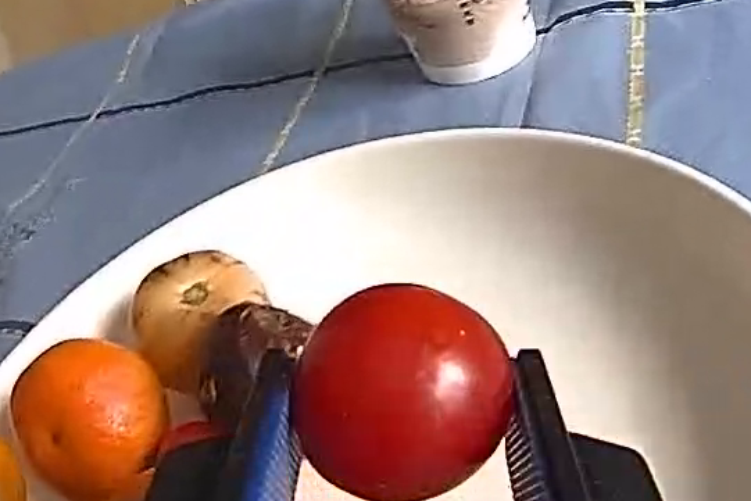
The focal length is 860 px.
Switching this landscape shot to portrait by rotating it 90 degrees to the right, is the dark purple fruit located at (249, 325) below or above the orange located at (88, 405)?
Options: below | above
below
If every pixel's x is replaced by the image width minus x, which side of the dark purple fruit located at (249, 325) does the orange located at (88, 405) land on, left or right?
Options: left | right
right
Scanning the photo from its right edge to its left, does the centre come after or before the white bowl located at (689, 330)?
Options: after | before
after
